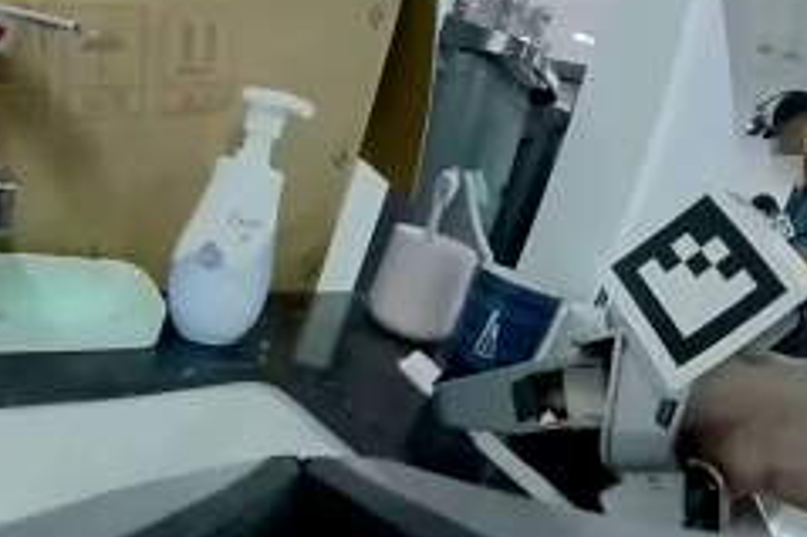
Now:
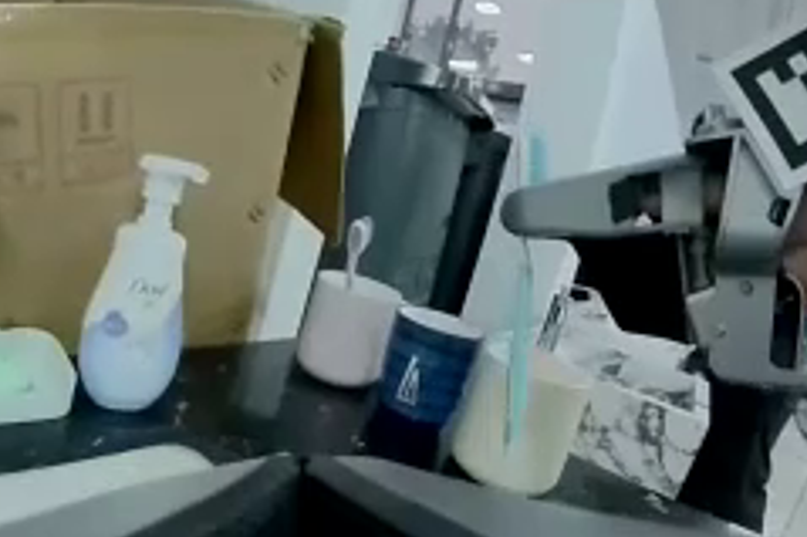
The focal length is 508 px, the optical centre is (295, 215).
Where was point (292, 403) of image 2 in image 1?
[352, 357]
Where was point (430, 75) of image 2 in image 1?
[497, 42]
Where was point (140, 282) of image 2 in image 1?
[237, 214]
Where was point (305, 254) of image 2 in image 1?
[366, 212]
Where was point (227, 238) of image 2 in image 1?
[316, 180]
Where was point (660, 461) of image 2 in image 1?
hidden
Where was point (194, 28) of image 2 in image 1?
out of view
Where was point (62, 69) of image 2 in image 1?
out of view
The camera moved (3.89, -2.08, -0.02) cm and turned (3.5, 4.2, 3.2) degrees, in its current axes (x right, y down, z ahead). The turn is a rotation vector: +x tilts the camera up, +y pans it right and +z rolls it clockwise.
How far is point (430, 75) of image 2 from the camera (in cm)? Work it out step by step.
Same point in image 1: (497, 42)
Lens distortion: too large to triangulate
Estimated depth ~ 105.8 cm
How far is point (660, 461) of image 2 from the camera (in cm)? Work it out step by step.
Same point in image 1: hidden, so can't triangulate
Estimated depth ~ 75.3 cm
